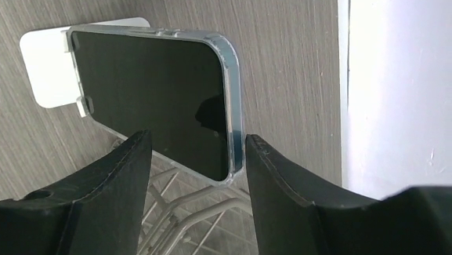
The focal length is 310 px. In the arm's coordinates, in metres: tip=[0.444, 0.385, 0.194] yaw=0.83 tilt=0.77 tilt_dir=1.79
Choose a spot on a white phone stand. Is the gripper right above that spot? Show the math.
White phone stand: pixel (45, 71)
Where the gripper would land: (196, 139)
Error right in the picture ~ -0.057 m
Error up in the picture ~ 0.012 m
Picture right, in the arm's axes = (cos(yaw), sin(yaw)) = (cos(0.83), sin(0.83)) = (0.675, 0.738)
Picture up, in the arm's axes = (-sin(yaw), cos(yaw)) = (-0.738, 0.675)
Move = error right * picture right + error up * picture up = -0.057 * (0.675, 0.738) + 0.012 * (-0.738, 0.675) = (-0.047, -0.034) m
New position = tip + move = (0.444, 0.385) + (-0.047, -0.034) = (0.397, 0.351) m
Distance to move = sqrt((-0.047)**2 + (-0.034)**2) = 0.058 m
Lined up (within 0.02 m)? 0.058 >= 0.02, so no
